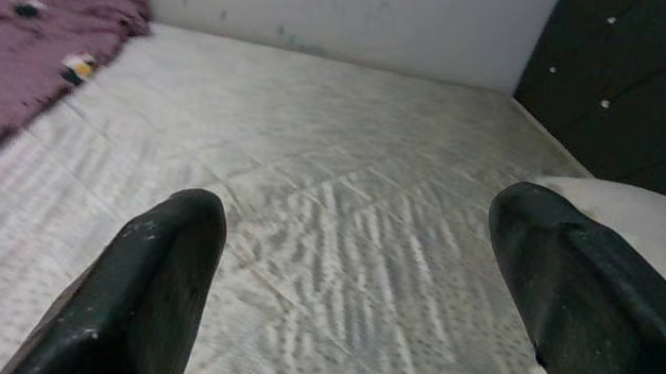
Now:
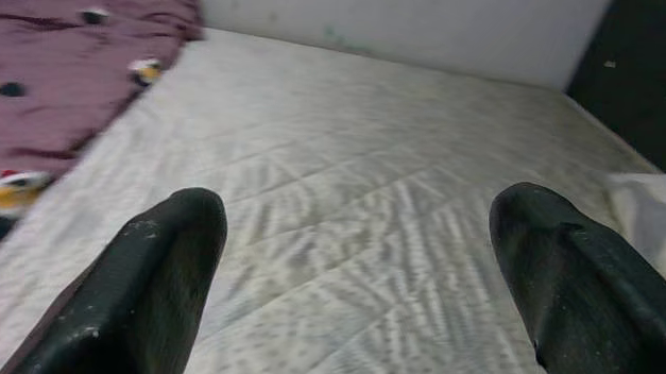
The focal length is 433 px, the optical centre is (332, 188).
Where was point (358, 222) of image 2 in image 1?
[277, 223]
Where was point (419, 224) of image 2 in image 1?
[338, 225]
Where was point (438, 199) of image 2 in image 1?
[362, 200]
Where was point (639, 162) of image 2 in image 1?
[573, 165]
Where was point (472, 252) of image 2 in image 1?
[387, 253]
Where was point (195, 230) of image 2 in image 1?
on the gripper
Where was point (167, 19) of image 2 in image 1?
[110, 14]
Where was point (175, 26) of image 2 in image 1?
[119, 21]
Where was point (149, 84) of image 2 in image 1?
[82, 81]
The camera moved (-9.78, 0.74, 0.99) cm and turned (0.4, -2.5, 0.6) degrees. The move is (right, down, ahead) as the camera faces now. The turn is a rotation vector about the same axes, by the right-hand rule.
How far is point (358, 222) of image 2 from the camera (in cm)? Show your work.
In image 1: (277, 223)
Lens distortion: small
Without the rotation = (277, 223) rotated by (-0.4, 2.5, -0.6) degrees = (296, 226)
Disparity in x = 296 - 358 = -62 px
Pixels from centre = 296 - 332 = -36 px
Depth = (focal length × move right - pixels from centre × move ahead) / disparity = (433 × (-9.78) - (-36) × 0.99) / (-62) = (-4234.74 - (-35.64)) / (-62) = -4199.1 / (-62) = 67.7 cm
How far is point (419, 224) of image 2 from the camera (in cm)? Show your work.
In image 1: (338, 225)
Lens distortion: small
Without the rotation = (338, 225) rotated by (-0.4, 2.5, -0.6) degrees = (357, 228)
Disparity in x = 357 - 419 = -62 px
Pixels from centre = 357 - 332 = 25 px
Depth = (focal length × move right - pixels from centre × move ahead) / disparity = (433 × (-9.78) - 25 × 0.99) / (-62) = (-4234.74 - 24.75) / (-62) = -4259.49 / (-62) = 68.7 cm
